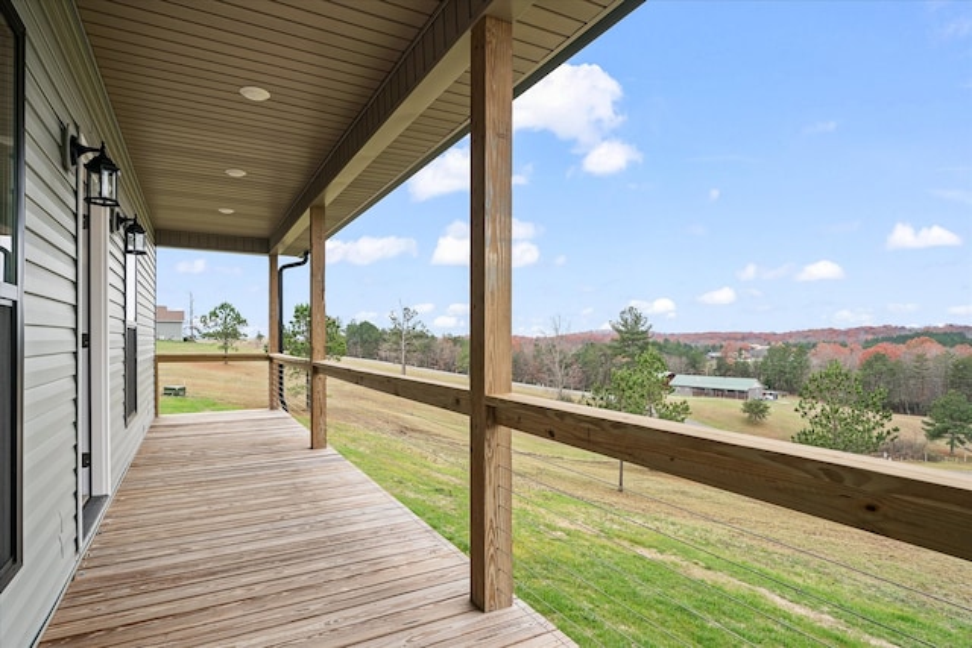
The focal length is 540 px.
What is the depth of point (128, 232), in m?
4.316
